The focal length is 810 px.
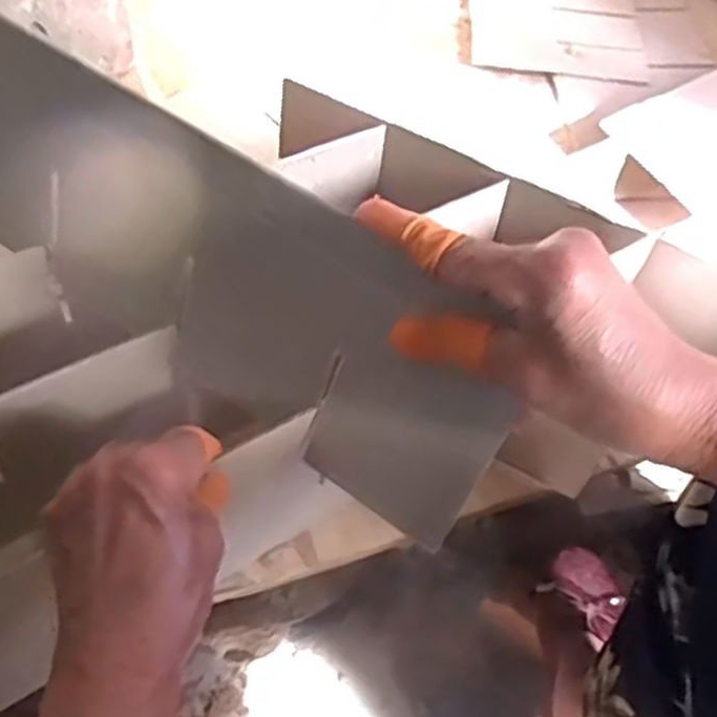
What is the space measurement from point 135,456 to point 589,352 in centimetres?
17.3

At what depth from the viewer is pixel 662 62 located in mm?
824

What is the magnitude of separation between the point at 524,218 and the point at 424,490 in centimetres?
21.5

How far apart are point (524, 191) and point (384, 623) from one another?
46.9 cm

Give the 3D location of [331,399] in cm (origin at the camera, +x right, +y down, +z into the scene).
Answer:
(-1.3, 2.0, 39.5)

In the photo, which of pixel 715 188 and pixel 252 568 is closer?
pixel 252 568

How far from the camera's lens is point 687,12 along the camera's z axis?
34.91 inches

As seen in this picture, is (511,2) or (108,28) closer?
(108,28)

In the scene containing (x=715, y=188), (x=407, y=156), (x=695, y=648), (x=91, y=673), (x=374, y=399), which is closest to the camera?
(x=91, y=673)

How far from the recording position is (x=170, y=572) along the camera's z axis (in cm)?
30.8

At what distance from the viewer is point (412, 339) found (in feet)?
1.139

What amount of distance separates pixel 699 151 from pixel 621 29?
207 mm

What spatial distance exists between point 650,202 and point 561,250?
45.8cm

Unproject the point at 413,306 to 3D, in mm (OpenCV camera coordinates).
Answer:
(22, -21, 340)

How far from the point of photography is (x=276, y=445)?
40.2 cm

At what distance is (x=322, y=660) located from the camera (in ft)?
2.556

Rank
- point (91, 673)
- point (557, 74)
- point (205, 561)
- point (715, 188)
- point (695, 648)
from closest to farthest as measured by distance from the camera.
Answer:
point (91, 673) → point (205, 561) → point (695, 648) → point (715, 188) → point (557, 74)

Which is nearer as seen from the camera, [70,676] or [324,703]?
[70,676]

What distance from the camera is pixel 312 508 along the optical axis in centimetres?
50.9

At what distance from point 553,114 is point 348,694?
0.579m

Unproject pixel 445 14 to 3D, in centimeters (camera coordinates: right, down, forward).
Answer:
(8.8, -35.0, 85.6)

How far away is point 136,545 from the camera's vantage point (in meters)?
0.306

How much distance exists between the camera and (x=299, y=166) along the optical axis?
1.706 feet
